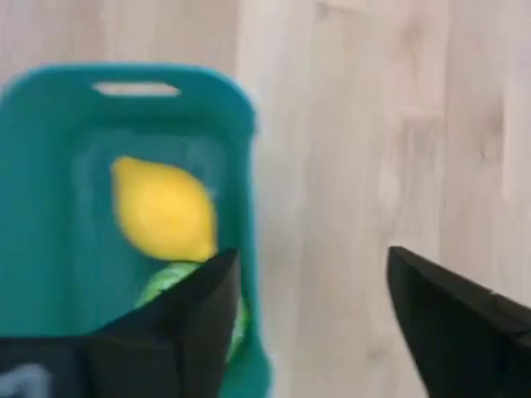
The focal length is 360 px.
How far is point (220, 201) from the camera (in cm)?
20.5
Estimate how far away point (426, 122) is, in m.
0.235
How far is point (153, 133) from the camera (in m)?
0.199
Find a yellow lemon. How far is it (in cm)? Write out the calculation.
Pixel: (164, 210)
Edges: (115, 208), (214, 208)
Span in the image = 214 - 115 = 99 px
Actual span ≈ 4.5 cm
Depth = focal length * actual span / span in the image = 360 * 4.5 / 99 = 16.4 cm
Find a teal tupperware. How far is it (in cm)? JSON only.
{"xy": [69, 272], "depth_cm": 18.8}
